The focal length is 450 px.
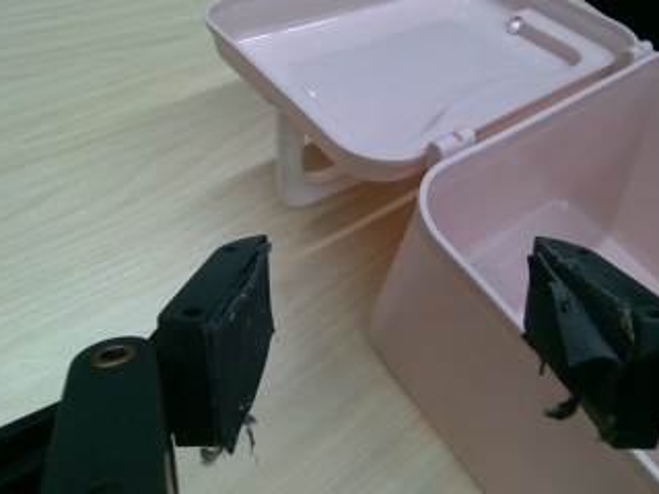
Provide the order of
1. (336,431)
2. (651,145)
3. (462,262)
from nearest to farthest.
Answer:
(462,262) < (336,431) < (651,145)

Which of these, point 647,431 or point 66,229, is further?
point 66,229

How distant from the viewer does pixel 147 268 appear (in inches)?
10.64

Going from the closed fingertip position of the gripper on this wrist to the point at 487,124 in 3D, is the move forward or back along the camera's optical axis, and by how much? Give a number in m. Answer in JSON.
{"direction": "forward", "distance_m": 0.078}

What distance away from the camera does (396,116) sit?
224 millimetres

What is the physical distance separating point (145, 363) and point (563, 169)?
0.987 feet

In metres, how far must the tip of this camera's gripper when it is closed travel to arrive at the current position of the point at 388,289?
0.099

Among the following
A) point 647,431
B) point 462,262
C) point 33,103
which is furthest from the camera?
point 33,103

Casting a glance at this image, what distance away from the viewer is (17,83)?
335 millimetres

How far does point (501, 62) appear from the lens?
26.5 centimetres

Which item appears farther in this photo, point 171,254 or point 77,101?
point 77,101

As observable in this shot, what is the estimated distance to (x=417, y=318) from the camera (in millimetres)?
194

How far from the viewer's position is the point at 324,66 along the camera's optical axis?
24.2 cm

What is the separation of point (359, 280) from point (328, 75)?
12.2cm

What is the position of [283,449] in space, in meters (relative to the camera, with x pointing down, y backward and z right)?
(0.102, -0.226, -0.023)

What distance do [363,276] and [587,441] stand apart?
0.544 ft

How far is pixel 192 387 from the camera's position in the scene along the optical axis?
0.071 meters

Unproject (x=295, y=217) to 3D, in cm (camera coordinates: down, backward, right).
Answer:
(-2.0, -30.1, -2.2)

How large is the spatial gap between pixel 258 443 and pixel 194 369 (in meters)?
0.176

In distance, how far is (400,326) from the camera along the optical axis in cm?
21.1

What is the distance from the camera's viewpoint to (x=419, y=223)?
157mm

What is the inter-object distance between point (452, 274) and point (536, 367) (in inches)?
1.58

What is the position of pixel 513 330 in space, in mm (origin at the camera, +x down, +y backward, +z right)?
(27, -139, 59)

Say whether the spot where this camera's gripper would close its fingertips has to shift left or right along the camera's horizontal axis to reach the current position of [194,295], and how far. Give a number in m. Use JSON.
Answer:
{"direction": "left", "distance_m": 0.041}

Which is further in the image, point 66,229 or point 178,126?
point 178,126

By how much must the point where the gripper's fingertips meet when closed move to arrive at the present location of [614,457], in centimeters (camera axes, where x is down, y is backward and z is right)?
(5.5, -1.3, 6.7)
